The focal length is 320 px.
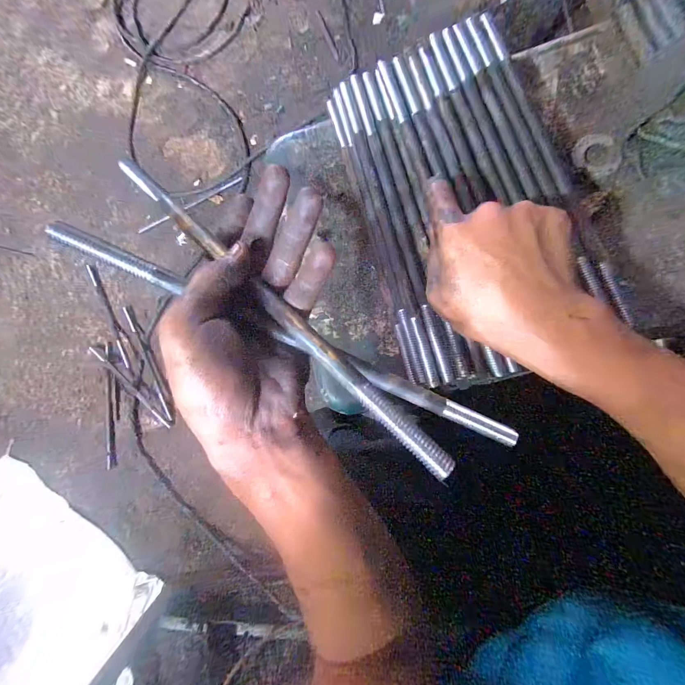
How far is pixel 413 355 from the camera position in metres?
0.28

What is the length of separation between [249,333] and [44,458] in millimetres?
959

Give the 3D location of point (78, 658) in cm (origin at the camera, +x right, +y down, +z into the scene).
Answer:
(-74.2, 88.8, 90.2)

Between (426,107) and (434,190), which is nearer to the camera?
(434,190)

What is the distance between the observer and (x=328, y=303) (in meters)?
0.32

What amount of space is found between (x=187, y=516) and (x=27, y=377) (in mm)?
579

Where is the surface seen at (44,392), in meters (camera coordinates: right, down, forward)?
(-0.790, 0.133, 0.853)

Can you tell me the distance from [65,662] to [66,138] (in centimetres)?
145.8

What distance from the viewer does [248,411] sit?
0.17m

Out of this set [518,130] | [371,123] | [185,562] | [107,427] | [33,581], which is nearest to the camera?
[518,130]

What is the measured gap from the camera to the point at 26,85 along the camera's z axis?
38.54 inches

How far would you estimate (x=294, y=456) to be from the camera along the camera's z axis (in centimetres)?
18.5

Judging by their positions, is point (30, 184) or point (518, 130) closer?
point (518, 130)

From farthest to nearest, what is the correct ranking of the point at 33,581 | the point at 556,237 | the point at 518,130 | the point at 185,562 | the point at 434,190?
the point at 33,581, the point at 185,562, the point at 518,130, the point at 434,190, the point at 556,237

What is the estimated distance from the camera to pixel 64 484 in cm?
77.5

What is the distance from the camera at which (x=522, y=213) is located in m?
0.19

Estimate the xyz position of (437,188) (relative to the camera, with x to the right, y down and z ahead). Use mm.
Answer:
(67, -108, 221)

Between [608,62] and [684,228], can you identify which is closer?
[684,228]

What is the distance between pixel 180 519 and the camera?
0.73 m

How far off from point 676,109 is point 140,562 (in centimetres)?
109.6

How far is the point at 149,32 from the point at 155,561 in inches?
54.21

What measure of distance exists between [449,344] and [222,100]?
3.093 feet

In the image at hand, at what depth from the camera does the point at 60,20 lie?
983 millimetres
